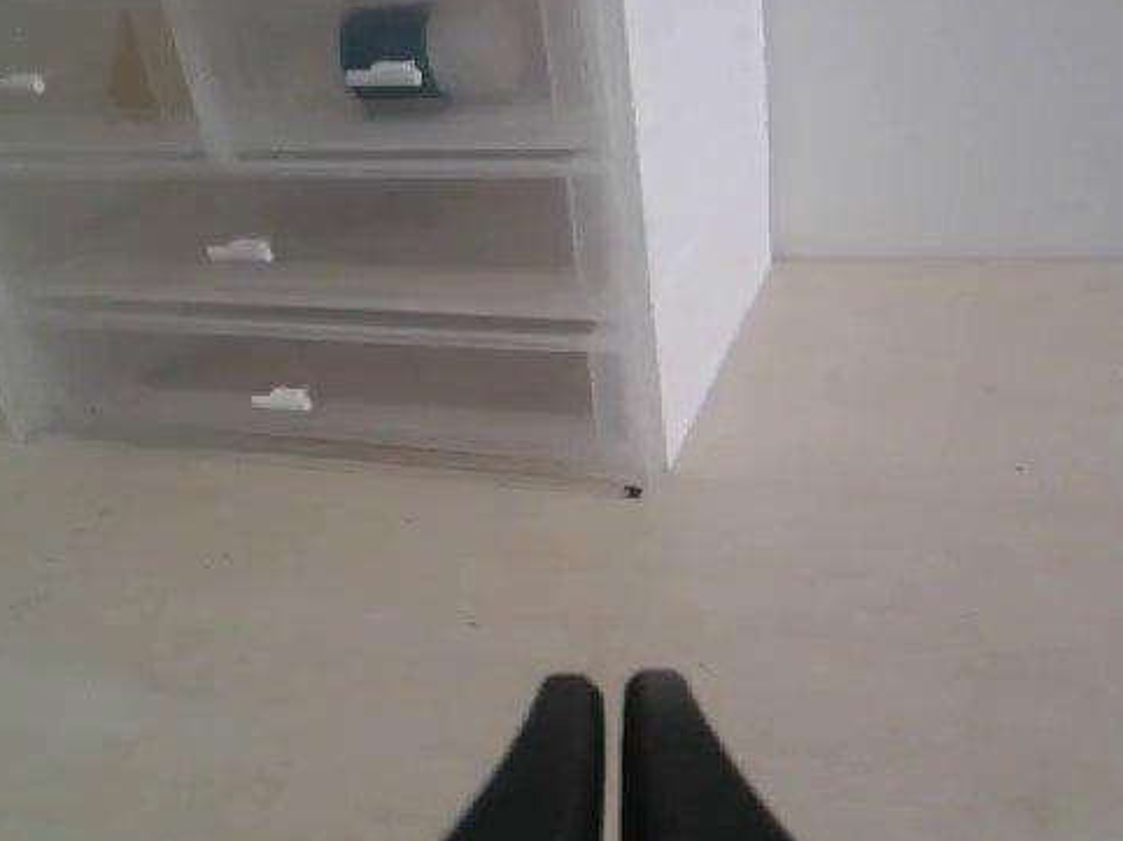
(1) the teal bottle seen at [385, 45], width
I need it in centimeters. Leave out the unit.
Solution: 3.6
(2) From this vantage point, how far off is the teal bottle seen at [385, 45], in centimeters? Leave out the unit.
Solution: 44.6
